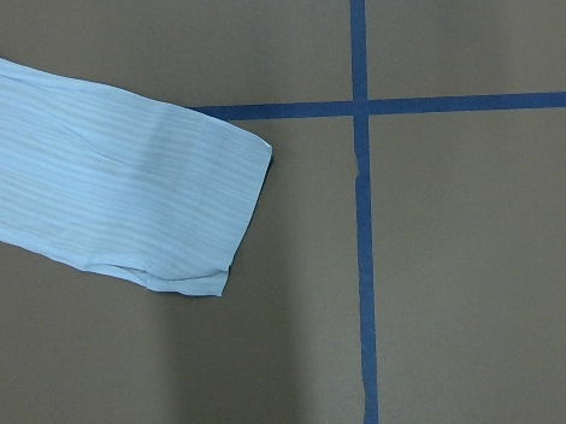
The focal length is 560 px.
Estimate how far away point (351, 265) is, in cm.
36.9
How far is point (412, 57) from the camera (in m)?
0.366
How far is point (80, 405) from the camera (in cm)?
37.1
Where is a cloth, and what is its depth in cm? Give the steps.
Location: (107, 180)
Edges: (68, 263), (119, 89)
Size in the image = √((119 − 68)² + (263 − 89)²) = 181 px
Real size ≈ 12.0 cm
Depth = focal length × real size ÷ size in the image = 560 × 12.0 ÷ 181 = 37.1 cm
